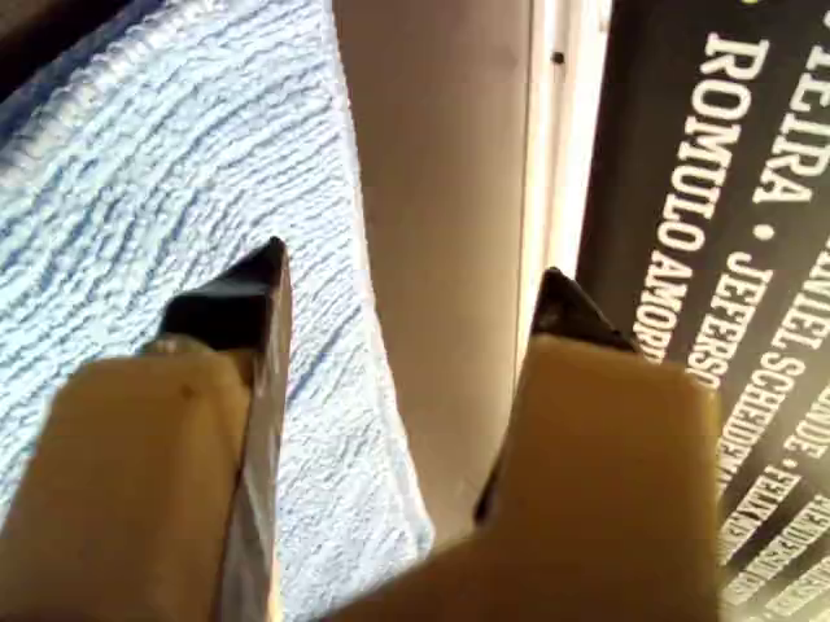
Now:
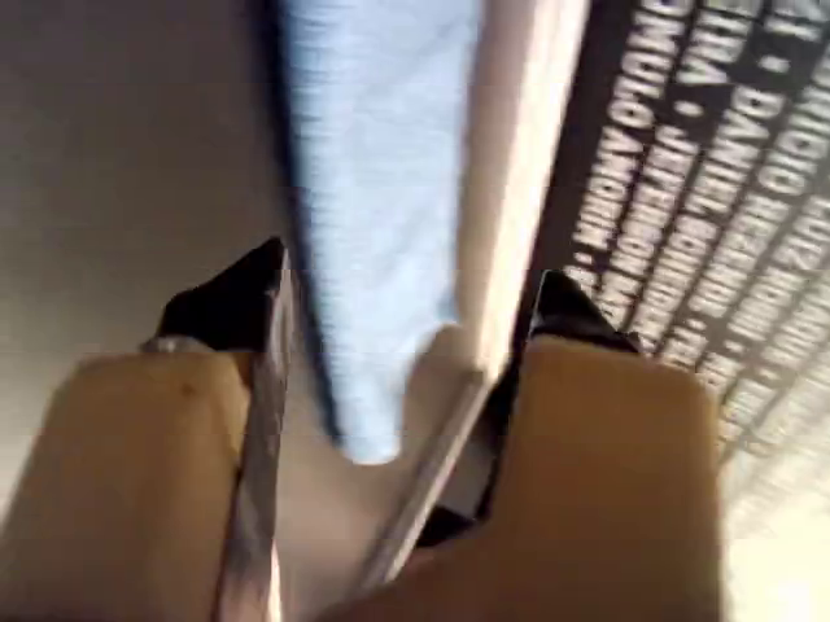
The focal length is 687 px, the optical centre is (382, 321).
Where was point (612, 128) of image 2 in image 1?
[653, 252]
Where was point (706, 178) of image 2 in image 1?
[791, 310]
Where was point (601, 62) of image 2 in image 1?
[627, 177]
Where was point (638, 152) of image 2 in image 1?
[692, 278]
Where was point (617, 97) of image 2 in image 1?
[656, 217]
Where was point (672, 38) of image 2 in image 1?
[726, 146]
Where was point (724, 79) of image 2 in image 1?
[809, 196]
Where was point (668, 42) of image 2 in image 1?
[721, 151]
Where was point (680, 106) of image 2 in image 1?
[746, 228]
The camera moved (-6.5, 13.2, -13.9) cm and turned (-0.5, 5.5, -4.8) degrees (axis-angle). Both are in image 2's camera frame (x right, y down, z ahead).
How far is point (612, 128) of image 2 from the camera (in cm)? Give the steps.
Same point in image 1: (653, 252)
Lens distortion: small
Without the rotation = (653, 252) rotated by (0.5, -5.5, 4.8) degrees = (584, 268)
Disparity in y = 268 − 128 = 140 px
Pixels from centre = 268 − 321 = -53 px
Depth = (focal length × move down − pixels from centre × move ahead) ÷ disparity = (687 × 13.2 − (-53) × (-13.9)) ÷ 140 = (9068.4 − 736.7) ÷ 140 = 8331.7 ÷ 140 = 59.5 cm
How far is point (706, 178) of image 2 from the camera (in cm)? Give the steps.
Same point in image 1: (791, 310)
Lens distortion: small
Without the rotation = (791, 310) rotated by (0.5, -5.5, 4.8) degrees = (706, 335)
Disparity in y = 335 − 178 = 157 px
Pixels from centre = 335 − 321 = 14 px
Depth = (focal length × move down − pixels from centre × move ahead) ÷ disparity = (687 × 13.2 − 14 × (-13.9)) ÷ 157 = (9068.4 − (-194.6)) ÷ 157 = 9263 ÷ 157 = 59.0 cm
